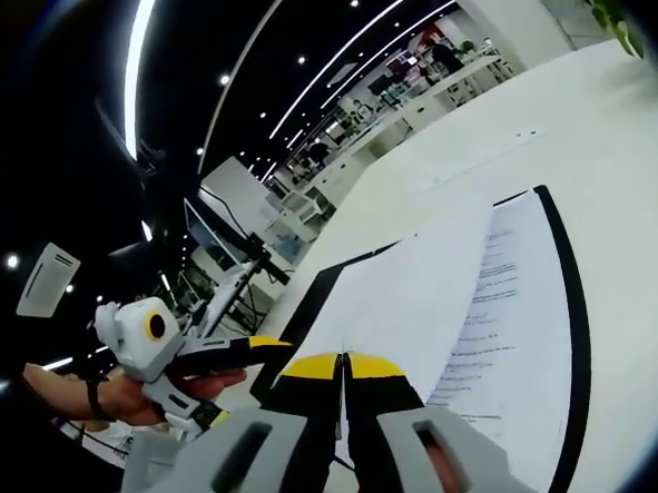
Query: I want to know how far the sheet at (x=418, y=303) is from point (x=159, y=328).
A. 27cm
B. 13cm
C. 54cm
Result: A
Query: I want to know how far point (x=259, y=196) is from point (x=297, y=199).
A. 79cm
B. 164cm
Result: B
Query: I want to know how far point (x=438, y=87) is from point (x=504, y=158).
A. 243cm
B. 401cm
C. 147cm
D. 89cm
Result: A
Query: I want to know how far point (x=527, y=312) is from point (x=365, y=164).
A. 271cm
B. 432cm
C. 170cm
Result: A
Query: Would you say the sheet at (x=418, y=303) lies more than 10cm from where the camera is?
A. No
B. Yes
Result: B
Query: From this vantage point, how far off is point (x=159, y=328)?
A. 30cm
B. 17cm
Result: B
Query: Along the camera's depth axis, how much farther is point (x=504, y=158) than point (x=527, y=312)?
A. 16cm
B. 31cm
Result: A
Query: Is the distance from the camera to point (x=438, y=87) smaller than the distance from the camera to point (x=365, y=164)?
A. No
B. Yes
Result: B
